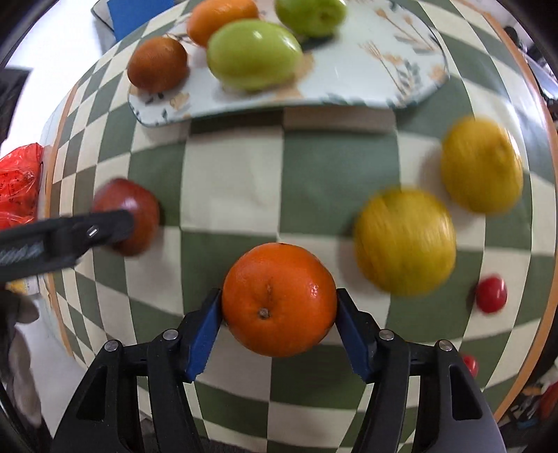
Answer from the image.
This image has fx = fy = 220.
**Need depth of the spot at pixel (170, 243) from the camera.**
Approx. 163 mm

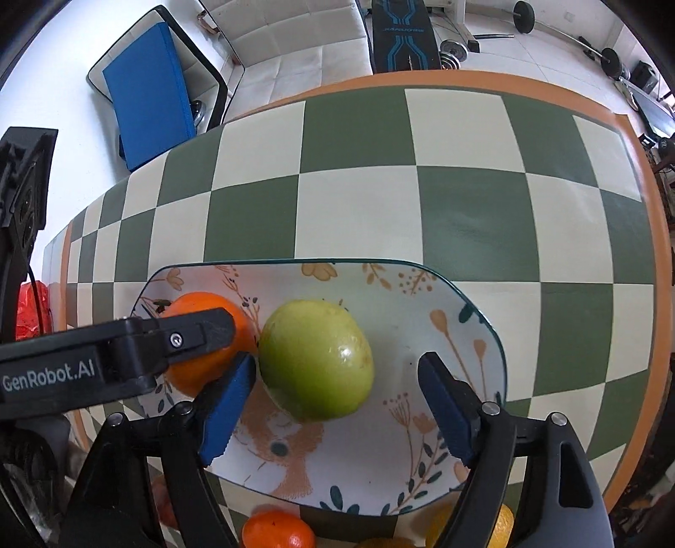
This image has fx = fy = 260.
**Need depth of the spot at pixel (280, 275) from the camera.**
Approx. 143 mm

